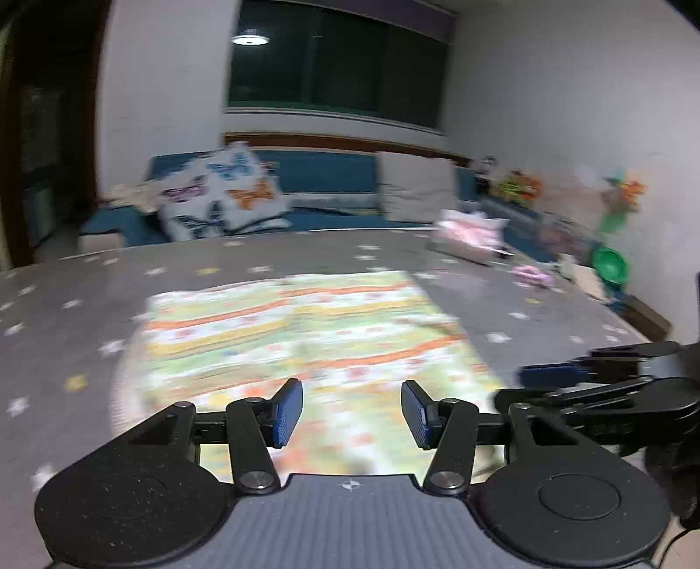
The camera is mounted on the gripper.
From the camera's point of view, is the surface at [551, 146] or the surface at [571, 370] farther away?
the surface at [551, 146]

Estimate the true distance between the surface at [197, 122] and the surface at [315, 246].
approx. 1.59 m

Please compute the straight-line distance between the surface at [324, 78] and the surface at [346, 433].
approx. 2.81 m

